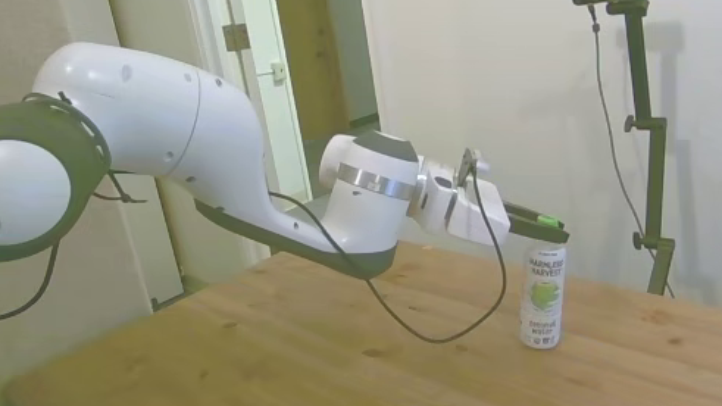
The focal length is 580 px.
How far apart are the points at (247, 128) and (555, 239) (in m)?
0.451
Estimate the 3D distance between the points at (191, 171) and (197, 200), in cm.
5.6
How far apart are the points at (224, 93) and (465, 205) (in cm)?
32.1
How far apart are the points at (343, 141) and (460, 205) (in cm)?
17.9
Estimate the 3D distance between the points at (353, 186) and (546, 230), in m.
0.284
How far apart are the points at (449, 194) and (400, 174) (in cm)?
7.7
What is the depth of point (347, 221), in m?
0.682
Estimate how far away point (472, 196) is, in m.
0.804
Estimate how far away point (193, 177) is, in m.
0.545
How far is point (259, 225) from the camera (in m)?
0.604
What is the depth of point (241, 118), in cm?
55.3
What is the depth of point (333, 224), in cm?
69.0
